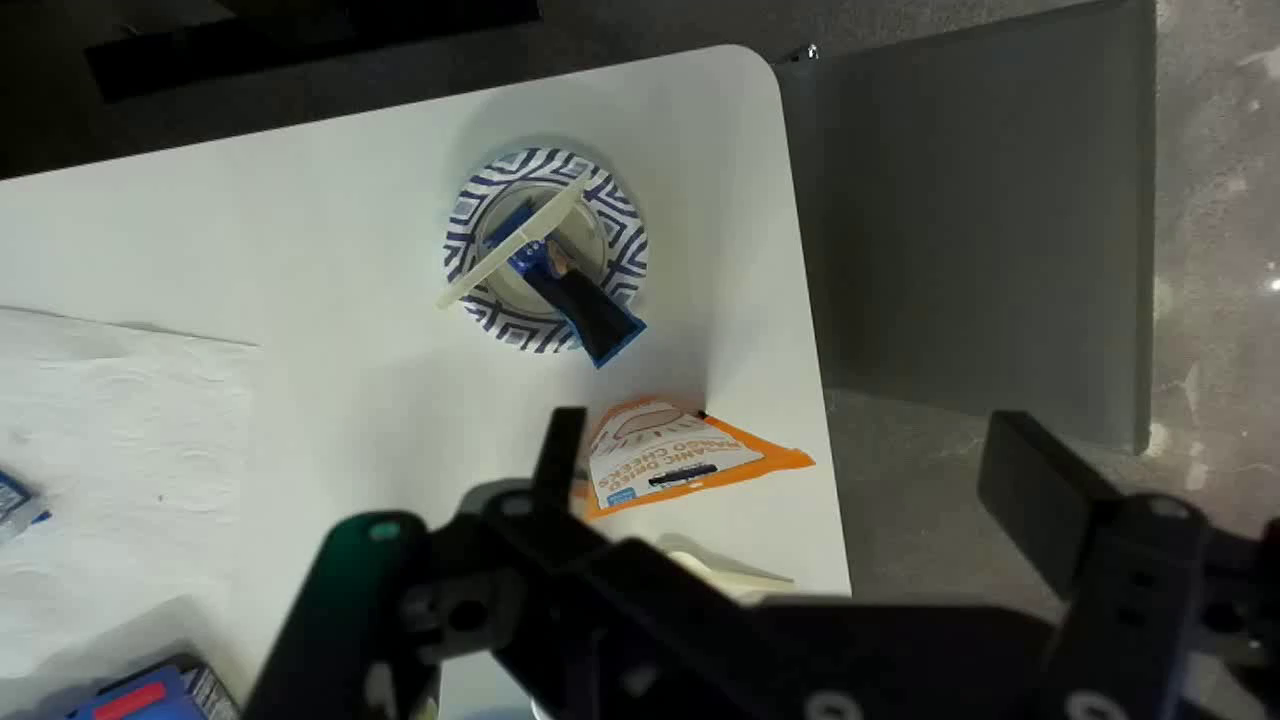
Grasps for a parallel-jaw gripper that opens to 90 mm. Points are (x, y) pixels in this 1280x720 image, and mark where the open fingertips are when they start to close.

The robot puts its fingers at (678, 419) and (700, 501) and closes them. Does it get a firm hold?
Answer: Yes

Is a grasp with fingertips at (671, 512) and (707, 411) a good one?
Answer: Yes

